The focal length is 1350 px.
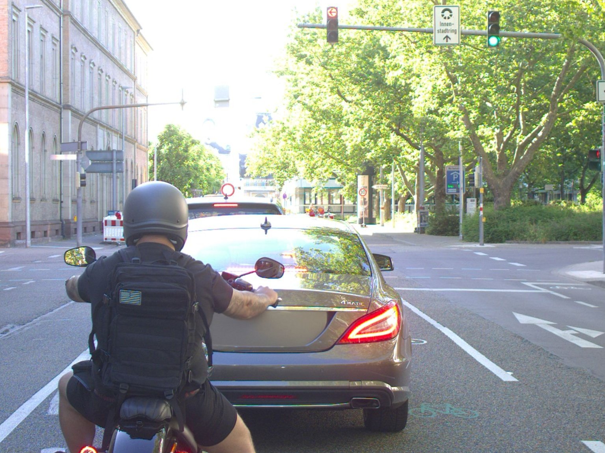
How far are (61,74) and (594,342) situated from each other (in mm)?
44523

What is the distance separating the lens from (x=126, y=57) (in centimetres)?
7791

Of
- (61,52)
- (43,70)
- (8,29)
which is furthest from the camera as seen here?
(61,52)

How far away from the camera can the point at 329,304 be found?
7.99 metres

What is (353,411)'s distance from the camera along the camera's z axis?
7946mm

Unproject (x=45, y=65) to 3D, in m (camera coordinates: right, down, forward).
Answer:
(-10.23, -6.36, 53.65)

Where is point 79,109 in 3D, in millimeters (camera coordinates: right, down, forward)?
(-10006, -5228, 60493)

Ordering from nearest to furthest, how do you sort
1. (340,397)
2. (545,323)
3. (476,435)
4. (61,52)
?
(340,397), (476,435), (545,323), (61,52)

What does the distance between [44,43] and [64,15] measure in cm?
465

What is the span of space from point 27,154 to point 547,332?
36.7 m

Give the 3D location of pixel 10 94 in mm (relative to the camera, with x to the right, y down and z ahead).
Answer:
(-10417, -4680, 48029)

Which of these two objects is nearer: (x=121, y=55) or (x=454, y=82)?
(x=454, y=82)

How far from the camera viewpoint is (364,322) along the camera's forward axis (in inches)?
315

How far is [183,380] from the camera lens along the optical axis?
4.95 m

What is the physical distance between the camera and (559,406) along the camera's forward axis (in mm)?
10442

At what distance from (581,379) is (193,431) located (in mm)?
7520

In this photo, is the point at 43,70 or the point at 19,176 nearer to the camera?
the point at 19,176

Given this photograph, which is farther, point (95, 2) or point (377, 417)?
point (95, 2)

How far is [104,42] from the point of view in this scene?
226 ft

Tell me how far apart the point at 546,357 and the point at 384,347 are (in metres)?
6.15

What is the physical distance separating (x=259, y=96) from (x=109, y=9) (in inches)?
861

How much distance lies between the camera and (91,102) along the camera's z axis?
6383 centimetres

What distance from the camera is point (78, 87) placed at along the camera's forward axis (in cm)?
6047
